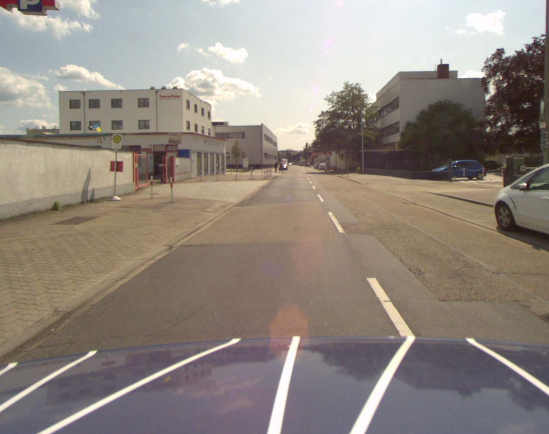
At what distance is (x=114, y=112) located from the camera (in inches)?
2197

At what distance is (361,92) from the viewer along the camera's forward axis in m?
50.3

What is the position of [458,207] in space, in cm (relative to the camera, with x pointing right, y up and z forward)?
(659, 33, 1176)

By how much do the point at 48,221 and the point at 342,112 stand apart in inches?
2195

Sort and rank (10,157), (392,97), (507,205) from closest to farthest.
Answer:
(507,205), (10,157), (392,97)

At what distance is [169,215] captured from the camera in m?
11.1

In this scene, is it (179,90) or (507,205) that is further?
(179,90)

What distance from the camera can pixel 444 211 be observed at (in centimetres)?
1106

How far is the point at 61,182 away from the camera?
11025 millimetres

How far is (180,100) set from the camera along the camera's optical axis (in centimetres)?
5449

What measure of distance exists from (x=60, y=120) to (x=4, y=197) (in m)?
58.1

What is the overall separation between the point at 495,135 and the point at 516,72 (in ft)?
23.2

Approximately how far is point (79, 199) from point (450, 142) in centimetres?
3945

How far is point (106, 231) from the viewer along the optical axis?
851 cm

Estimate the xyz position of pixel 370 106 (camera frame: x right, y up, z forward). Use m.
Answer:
(16.33, 18.56, 54.16)

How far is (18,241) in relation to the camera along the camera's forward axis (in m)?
7.37

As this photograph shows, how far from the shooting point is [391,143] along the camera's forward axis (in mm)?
51058

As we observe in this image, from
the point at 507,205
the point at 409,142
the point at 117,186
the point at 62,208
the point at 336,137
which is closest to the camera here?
the point at 507,205

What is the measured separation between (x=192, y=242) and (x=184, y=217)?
305 cm

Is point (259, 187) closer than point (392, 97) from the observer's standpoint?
Yes

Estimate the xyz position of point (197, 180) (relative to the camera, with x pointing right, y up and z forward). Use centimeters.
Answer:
(-648, 321, 2948)

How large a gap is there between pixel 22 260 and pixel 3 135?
38452mm

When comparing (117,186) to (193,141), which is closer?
(117,186)
